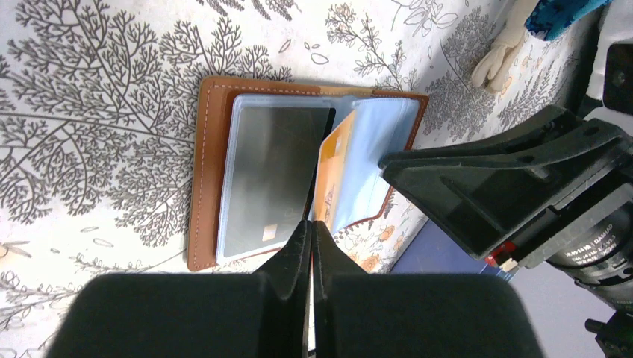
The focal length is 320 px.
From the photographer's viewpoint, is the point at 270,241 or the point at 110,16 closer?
the point at 110,16

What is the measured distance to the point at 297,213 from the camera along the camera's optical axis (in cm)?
19.2

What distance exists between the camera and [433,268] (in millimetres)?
332

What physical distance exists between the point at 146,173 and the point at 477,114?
27.0cm

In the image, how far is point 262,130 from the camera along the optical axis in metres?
0.147

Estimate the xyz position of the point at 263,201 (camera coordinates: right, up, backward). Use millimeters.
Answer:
(-29, -10, -169)

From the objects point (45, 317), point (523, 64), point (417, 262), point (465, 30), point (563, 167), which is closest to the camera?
point (45, 317)

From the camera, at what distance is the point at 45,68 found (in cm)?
9.8

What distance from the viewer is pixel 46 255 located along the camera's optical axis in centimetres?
12.7

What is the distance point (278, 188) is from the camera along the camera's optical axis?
6.75 inches

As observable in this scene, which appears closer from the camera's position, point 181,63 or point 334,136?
point 181,63

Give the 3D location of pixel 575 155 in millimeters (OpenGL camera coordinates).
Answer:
(133, 14, -164)

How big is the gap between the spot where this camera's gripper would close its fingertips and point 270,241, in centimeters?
5.1

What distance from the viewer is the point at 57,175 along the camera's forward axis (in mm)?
114

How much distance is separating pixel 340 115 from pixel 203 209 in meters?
0.084

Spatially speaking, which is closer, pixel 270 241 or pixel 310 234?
pixel 310 234

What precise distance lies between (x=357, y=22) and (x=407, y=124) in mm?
85

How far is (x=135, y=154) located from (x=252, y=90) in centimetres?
5.4

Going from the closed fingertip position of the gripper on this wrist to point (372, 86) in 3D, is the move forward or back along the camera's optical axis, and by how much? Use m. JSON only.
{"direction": "forward", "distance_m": 0.038}

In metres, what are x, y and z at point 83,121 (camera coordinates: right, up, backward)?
(-0.082, 0.021, -0.111)

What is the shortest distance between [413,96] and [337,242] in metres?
0.123

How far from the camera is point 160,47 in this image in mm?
113

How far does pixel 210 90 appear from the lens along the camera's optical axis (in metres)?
0.128

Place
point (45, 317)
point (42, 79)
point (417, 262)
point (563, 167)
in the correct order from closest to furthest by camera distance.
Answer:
point (42, 79) < point (45, 317) < point (563, 167) < point (417, 262)

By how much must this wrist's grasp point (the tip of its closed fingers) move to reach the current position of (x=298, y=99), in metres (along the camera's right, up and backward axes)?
(-0.007, 0.058, -0.003)

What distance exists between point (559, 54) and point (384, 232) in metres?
0.260

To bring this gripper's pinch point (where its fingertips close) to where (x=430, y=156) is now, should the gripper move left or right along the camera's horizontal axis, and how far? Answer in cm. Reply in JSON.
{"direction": "right", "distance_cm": 7.6}
